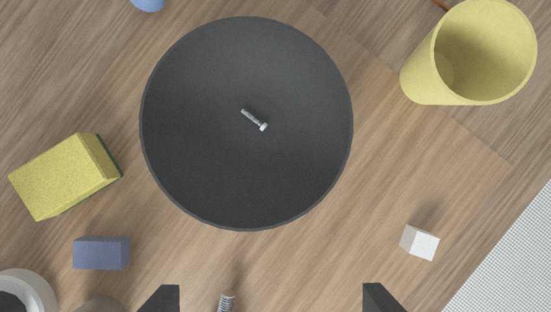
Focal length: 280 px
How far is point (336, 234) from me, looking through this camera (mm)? approx. 314 millimeters
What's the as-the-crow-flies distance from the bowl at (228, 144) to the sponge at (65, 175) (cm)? approx. 16.4 centimeters
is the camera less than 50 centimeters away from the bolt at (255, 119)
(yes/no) yes
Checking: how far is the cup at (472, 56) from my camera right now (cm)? approx. 27.5 centimeters
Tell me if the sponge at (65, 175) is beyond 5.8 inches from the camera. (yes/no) yes
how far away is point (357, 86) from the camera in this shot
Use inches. approx. 12.1 inches
